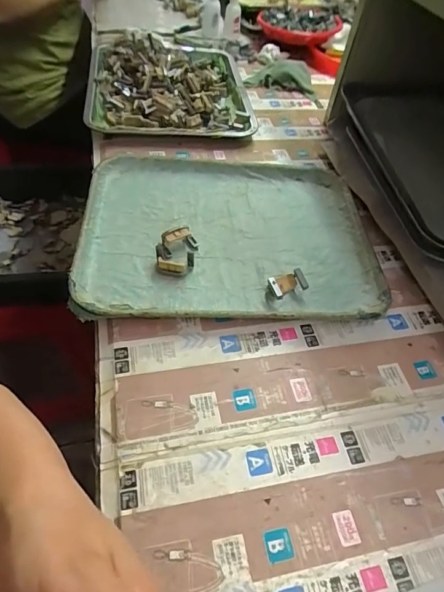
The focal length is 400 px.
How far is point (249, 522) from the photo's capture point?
30.3 cm

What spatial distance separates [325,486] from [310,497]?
1.5 centimetres

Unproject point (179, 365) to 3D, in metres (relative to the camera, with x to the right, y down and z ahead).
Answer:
(-0.040, 0.066, 0.379)

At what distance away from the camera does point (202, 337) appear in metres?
0.40

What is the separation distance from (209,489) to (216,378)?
95 millimetres

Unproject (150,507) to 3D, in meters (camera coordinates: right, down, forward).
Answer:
(-0.055, 0.161, 0.304)

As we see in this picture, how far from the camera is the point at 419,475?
336 millimetres

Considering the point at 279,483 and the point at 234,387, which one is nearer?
the point at 279,483

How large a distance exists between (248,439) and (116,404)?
119 millimetres

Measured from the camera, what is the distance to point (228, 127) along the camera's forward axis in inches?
23.64

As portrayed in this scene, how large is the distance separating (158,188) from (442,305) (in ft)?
1.21

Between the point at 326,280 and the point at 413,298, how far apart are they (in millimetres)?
106

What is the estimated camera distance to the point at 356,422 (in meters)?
0.36

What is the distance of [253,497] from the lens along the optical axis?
1.032 ft

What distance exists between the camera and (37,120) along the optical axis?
3.187 ft

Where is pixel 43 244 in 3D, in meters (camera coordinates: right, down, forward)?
(-0.345, -0.100, 0.768)

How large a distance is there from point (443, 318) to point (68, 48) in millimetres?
982

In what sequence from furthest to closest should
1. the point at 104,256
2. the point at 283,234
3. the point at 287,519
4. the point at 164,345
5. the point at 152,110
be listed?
the point at 152,110, the point at 283,234, the point at 104,256, the point at 164,345, the point at 287,519

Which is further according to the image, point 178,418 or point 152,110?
point 152,110

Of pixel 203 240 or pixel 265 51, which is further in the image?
pixel 265 51

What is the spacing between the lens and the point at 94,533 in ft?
0.54

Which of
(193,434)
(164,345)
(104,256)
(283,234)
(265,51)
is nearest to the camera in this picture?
(193,434)

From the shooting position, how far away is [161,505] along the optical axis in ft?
1.00
